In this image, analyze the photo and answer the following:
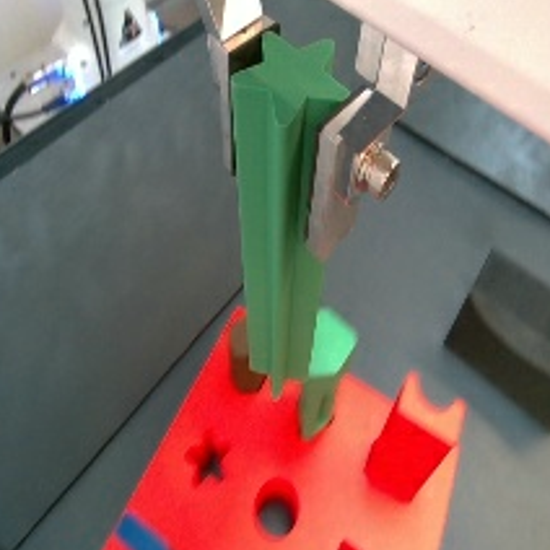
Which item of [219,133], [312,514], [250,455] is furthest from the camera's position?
[219,133]

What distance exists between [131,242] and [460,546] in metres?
0.379

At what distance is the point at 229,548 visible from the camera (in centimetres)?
31.7

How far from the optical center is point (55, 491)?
0.370m

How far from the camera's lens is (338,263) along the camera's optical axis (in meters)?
0.516

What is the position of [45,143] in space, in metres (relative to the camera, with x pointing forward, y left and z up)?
(0.415, 0.242, 0.104)

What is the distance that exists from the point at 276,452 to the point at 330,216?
0.264 m

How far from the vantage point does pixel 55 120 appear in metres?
0.423

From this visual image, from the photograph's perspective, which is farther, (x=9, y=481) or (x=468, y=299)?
(x=468, y=299)

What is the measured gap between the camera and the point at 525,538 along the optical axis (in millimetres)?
374

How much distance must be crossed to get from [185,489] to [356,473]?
145mm

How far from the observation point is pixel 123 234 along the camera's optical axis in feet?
1.336

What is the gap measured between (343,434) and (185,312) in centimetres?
19.5

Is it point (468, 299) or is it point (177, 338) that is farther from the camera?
point (177, 338)

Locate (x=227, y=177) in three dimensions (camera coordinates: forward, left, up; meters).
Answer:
(0.476, 0.057, 0.086)

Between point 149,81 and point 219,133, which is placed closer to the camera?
point 149,81

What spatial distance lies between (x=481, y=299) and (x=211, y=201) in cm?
32.8

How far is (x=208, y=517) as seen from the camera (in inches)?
12.88

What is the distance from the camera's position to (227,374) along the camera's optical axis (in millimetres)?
388

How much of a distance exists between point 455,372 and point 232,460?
0.257 metres

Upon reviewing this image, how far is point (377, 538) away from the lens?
32.4cm

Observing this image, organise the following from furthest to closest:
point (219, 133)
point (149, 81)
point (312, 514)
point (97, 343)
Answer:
point (219, 133)
point (149, 81)
point (97, 343)
point (312, 514)

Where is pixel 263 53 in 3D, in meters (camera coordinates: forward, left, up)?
(0.136, 0.004, 0.056)
